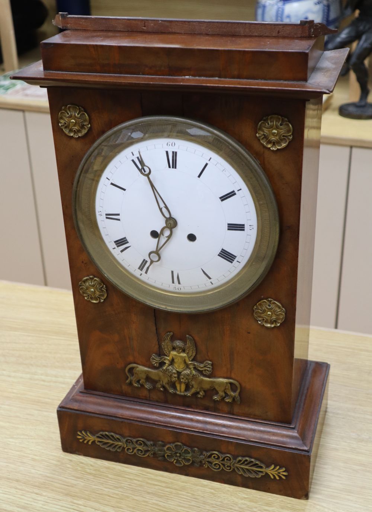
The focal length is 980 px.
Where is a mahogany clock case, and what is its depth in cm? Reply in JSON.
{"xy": [228, 328], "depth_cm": 109.4}
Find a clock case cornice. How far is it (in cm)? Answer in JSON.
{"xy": [190, 46], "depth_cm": 97.2}
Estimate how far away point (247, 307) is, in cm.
107.6
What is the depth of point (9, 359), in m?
1.315
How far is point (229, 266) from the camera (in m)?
1.052
